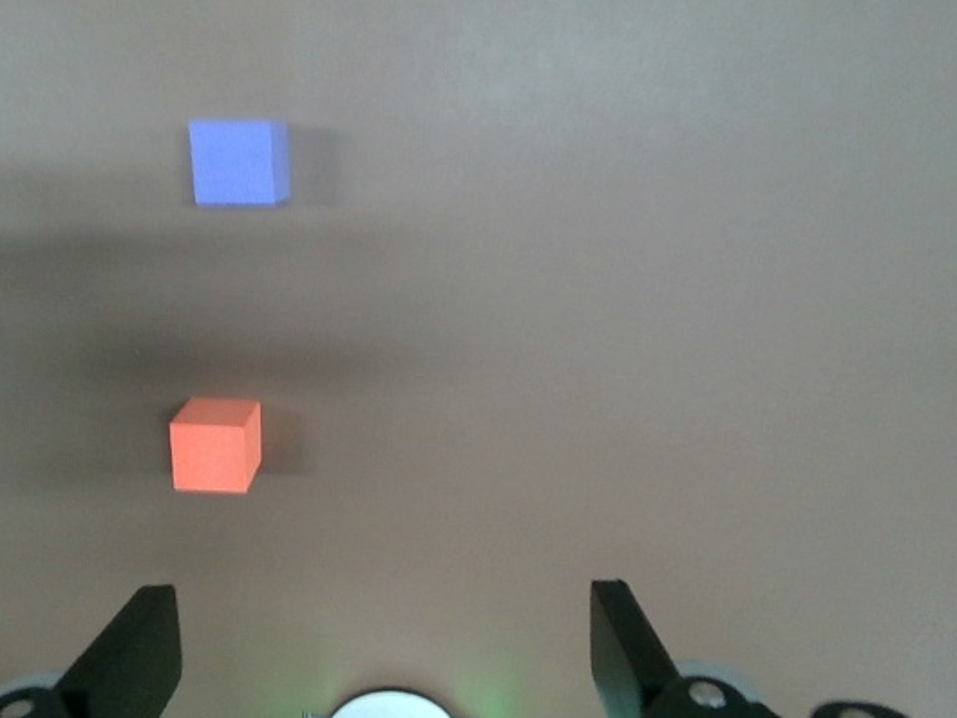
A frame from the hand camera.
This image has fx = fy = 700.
Pushing the orange block at x=216, y=434 from its left side in the image, would it travel toward the edge or the middle of the photo?
the middle

Viewed in portrait after a clockwise quarter-turn, does the orange block at x=216, y=434 lie toward the bottom or top?
top

